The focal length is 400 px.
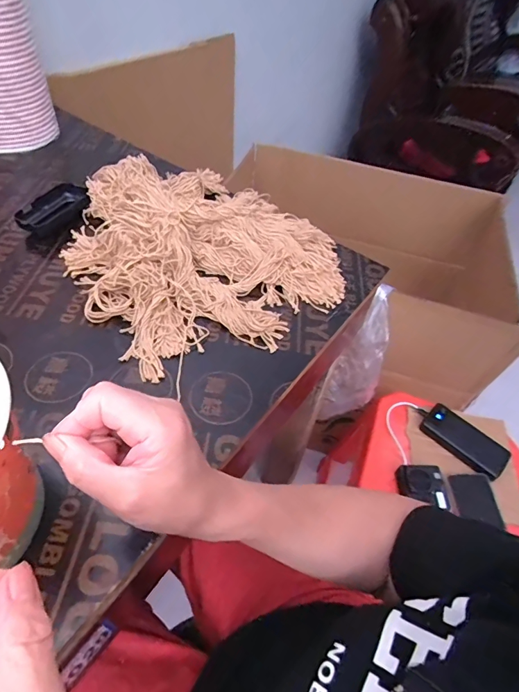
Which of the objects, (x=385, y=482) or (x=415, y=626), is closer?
(x=415, y=626)

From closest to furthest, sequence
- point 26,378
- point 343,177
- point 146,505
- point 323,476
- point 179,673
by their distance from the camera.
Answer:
point 146,505
point 26,378
point 179,673
point 343,177
point 323,476

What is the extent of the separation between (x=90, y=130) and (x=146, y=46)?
2.995ft

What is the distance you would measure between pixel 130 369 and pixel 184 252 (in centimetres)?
17.1

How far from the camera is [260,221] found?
0.56 metres

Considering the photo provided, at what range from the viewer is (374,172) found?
3.280 ft

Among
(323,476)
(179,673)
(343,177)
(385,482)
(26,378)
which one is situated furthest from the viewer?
(323,476)

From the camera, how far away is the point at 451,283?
126.6cm

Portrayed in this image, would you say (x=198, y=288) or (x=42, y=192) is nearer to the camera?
(x=198, y=288)

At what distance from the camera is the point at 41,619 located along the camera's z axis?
16.4 cm

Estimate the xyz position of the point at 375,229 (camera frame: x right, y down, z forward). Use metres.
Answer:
(0.339, -0.341, 1.180)

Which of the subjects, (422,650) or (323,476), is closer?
(422,650)

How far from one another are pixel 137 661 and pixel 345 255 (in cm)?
56.6

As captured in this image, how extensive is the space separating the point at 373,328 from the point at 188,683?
58.5cm

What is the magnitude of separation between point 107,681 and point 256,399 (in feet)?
1.14

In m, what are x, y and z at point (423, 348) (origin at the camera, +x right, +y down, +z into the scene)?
(0.338, 0.005, 0.834)

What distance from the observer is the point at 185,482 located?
0.24 meters

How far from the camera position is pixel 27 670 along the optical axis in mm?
150

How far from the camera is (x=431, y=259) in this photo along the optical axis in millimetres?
1203

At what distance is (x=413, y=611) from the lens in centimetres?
24.9

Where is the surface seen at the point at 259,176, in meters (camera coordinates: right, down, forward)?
(-0.001, -0.484, 1.154)

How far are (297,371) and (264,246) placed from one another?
181mm

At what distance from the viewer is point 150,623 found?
50.1 cm
